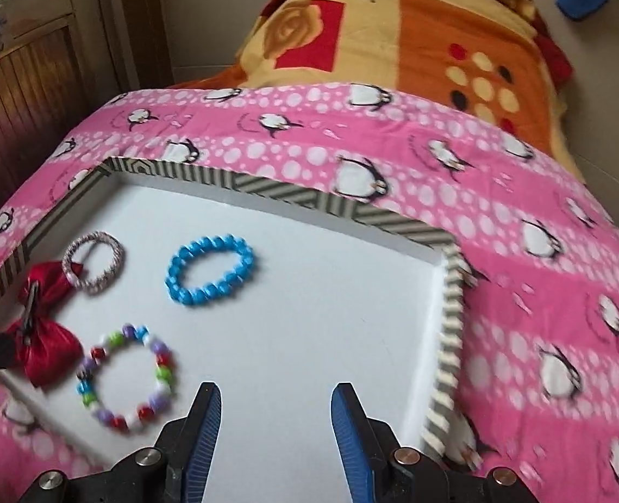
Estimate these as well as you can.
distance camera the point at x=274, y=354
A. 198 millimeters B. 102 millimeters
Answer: A. 198 millimeters
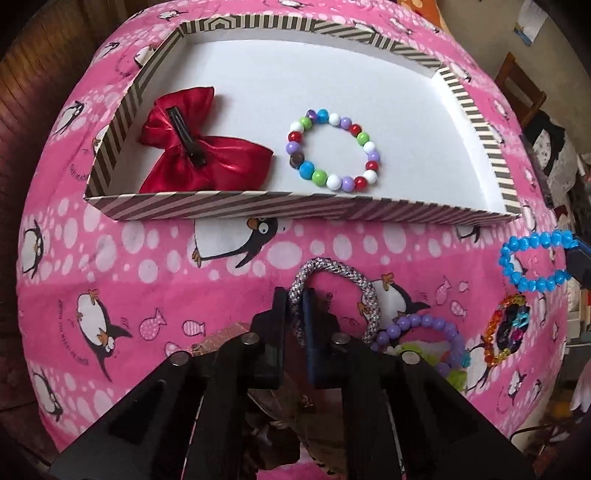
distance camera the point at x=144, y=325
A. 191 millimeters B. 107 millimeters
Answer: B. 107 millimeters
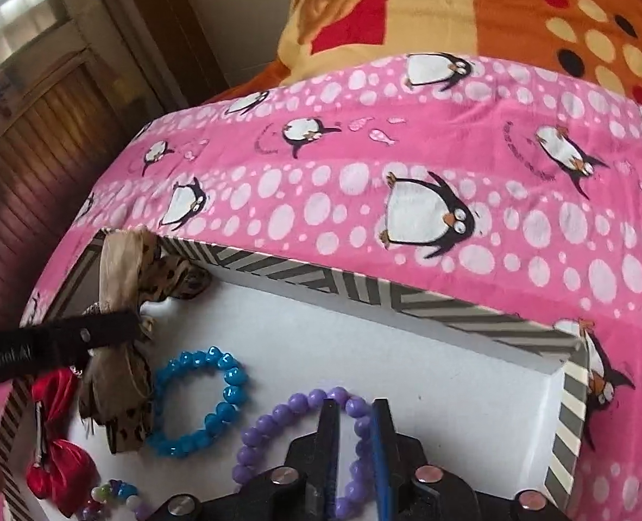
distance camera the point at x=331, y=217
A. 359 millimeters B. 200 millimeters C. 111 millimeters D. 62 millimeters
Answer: B. 200 millimeters
